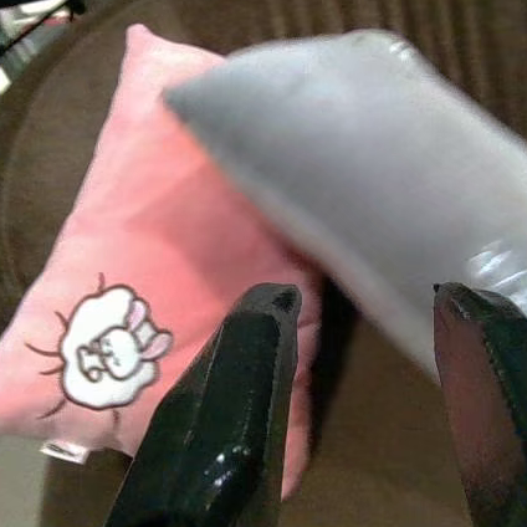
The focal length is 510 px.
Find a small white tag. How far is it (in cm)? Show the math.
Location: (61, 450)
Endpoints: (43, 444), (87, 457)
Span in pixels = √((87 - 43)² + (457 - 444)²) = 46 px
Physical span ≈ 3.2 cm
Depth = focal length · physical span / span in pixels = 510 · 3.2 / 46 = 35.5 cm
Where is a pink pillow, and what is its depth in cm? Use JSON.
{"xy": [160, 246], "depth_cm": 37.3}
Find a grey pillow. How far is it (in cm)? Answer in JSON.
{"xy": [380, 170], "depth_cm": 29.6}
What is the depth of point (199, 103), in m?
0.31
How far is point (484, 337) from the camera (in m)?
0.08
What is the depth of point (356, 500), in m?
0.39
